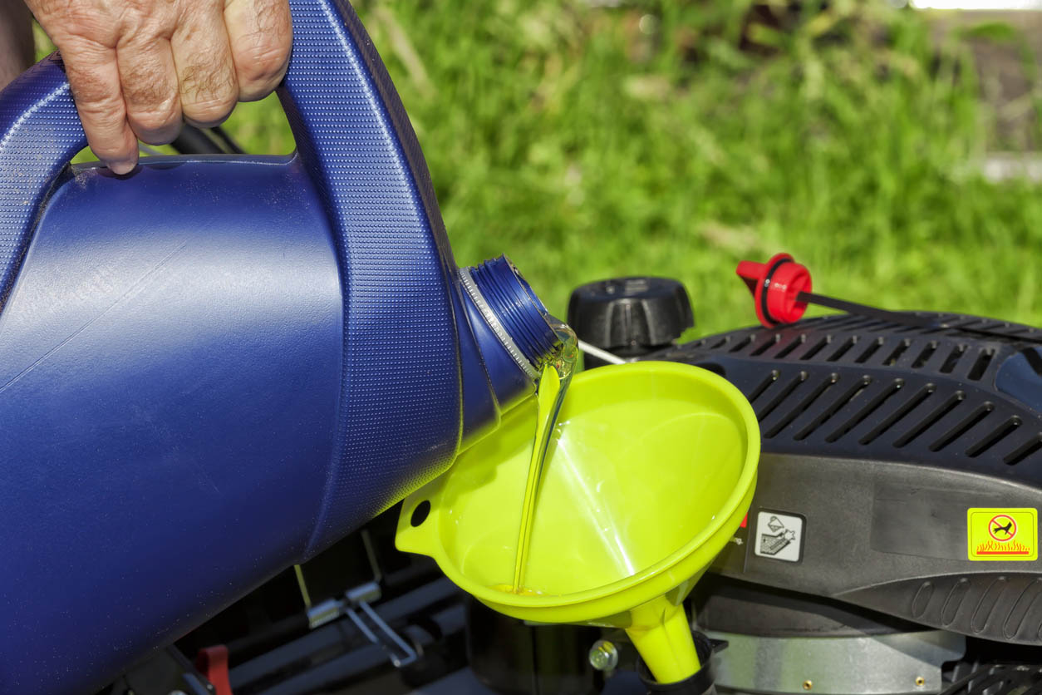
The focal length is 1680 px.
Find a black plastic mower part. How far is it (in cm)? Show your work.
Location: (630, 315)
Endpoints: (568, 319), (691, 309)
Size in pixels = √((691 − 568)² + (319 − 309)²) = 123 px
Physical size ≈ 5.6 cm
Distance = focal length × physical size / size in pixels = 1680 × 5.6 / 123 = 76.5 cm
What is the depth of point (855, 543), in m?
0.627
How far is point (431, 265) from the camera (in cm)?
56.9
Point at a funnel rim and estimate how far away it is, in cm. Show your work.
Location: (672, 556)
Endpoints: (509, 607), (750, 406)
Size in pixels = √((750 − 509)² + (607 − 406)²) = 314 px
Physical size ≈ 10.7 cm
Distance = focal length × physical size / size in pixels = 1680 × 10.7 / 314 = 57.2 cm
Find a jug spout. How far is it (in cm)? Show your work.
Location: (498, 344)
Endpoints: (488, 431), (508, 258)
Size in pixels = √((508 − 488)² + (431 − 258)²) = 174 px
Physical size ≈ 6.1 cm
Distance = focal length × physical size / size in pixels = 1680 × 6.1 / 174 = 58.9 cm
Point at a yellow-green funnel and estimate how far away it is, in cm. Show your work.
Location: (600, 505)
Endpoints: (403, 549), (757, 443)
Size in pixels = √((757 − 403)² + (549 − 443)²) = 370 px
Physical size ≈ 14.1 cm
Distance = focal length × physical size / size in pixels = 1680 × 14.1 / 370 = 64.0 cm
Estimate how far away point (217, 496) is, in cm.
56.3
